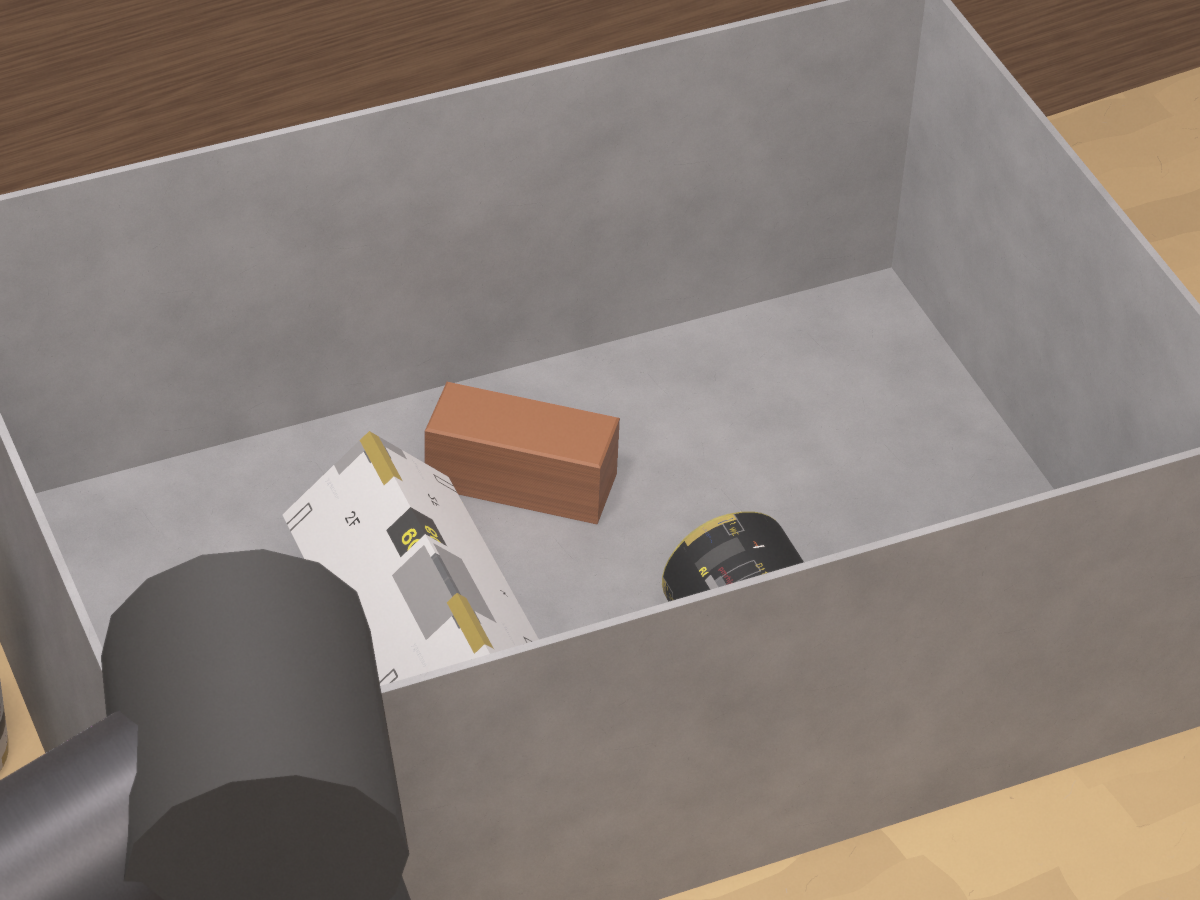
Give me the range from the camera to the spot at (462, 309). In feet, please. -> roughly 6.4 ft
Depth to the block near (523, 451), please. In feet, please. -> roughly 6.2 ft
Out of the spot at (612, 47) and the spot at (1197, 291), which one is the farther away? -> the spot at (612, 47)
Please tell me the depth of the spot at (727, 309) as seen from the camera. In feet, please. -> roughly 6.7 ft
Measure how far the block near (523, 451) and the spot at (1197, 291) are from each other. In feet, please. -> roughly 1.5 ft
